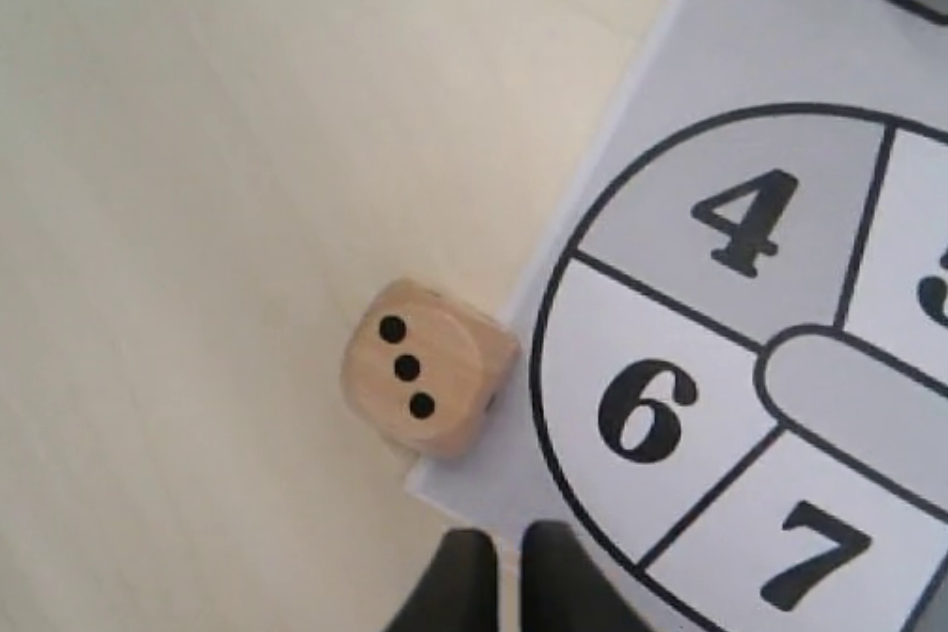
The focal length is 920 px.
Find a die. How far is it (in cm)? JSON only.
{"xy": [427, 360], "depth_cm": 18.4}
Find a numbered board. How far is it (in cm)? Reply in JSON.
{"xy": [792, 397], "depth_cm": 20.2}
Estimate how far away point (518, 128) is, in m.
0.208
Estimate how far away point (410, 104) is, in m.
0.212
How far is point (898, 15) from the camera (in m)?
0.196
